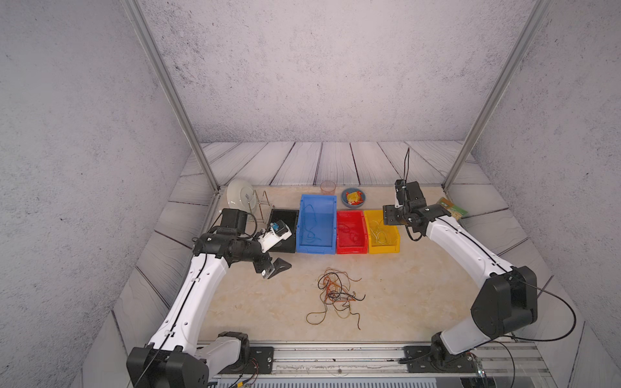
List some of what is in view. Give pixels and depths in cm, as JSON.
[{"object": "blue cable", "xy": [314, 215], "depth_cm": 110.9}, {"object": "tangled cable bundle", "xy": [334, 284], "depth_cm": 88.2}, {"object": "blue bowl", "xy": [349, 190], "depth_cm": 116.2}, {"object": "aluminium front rail", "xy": [374, 360], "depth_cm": 75.6}, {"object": "red yellow snack packet", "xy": [354, 198], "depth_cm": 113.3}, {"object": "pink plastic cup", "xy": [329, 188], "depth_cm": 115.3}]
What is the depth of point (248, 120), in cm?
100.3
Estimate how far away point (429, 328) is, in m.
0.81
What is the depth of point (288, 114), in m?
0.99
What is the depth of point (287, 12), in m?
0.74
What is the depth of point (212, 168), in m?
1.19
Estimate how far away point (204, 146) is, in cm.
109.4
